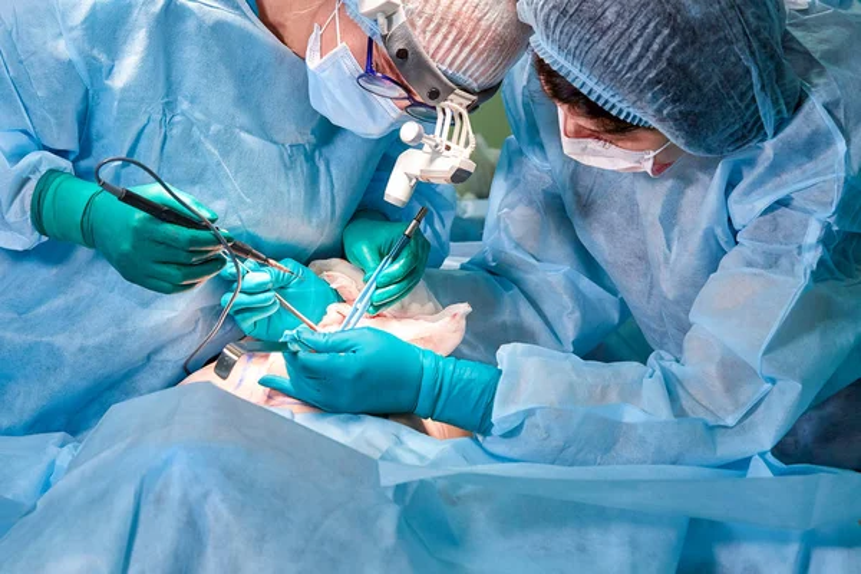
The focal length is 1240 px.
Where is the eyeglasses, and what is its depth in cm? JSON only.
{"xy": [392, 89], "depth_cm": 121.3}
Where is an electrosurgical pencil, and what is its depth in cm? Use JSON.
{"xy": [177, 215], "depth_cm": 117.1}
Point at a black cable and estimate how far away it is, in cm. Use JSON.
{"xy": [203, 221], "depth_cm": 119.2}
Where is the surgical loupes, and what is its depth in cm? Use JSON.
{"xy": [434, 154], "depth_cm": 122.9}
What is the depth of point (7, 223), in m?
1.196
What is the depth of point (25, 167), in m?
1.181
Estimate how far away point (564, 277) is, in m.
1.482
